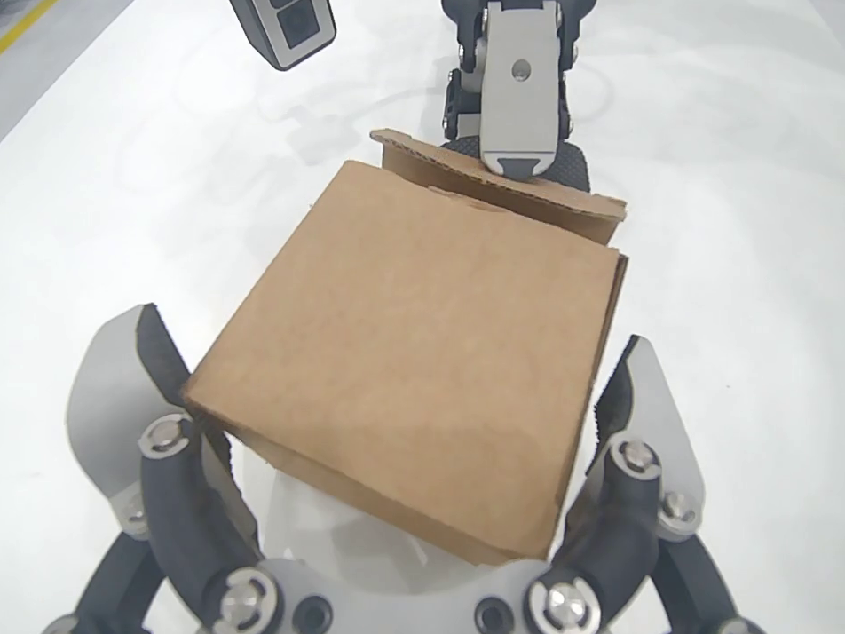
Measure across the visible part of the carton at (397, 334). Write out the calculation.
Real size ≈ 8.4 cm
Edges: (251, 290), (591, 394)
Size in the image = √((591 - 251)² + (394 - 290)²) = 356 px
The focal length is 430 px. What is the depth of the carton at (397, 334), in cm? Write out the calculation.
Depth = focal length × real size / size in the image = 430 × 8.4 / 356 = 10.1 cm
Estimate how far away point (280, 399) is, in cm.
9.3
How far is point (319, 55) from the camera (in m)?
0.29
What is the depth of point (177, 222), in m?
0.22
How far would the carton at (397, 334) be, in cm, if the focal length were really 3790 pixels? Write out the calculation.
Depth = focal length × real size / size in the image = 3790 × 8.4 / 356 = 89.4 cm
